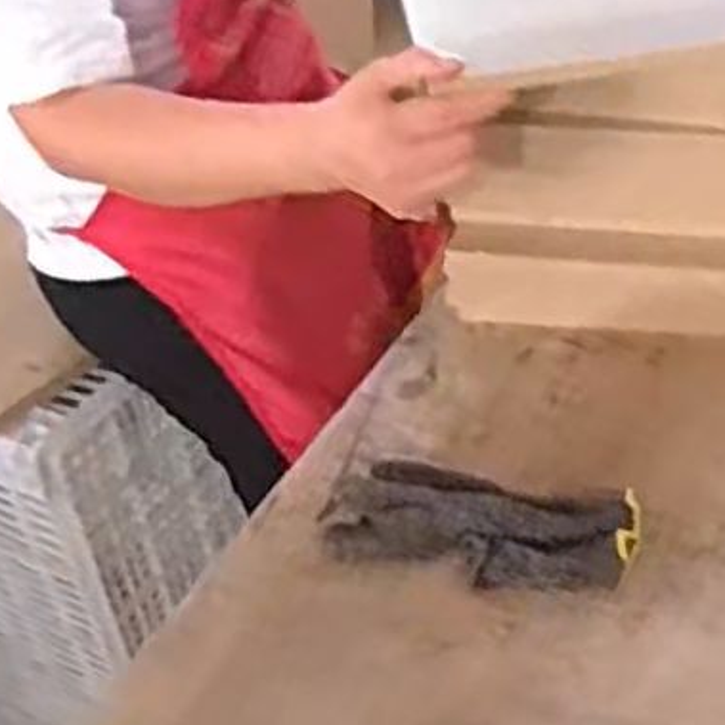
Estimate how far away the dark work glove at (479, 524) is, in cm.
77.0
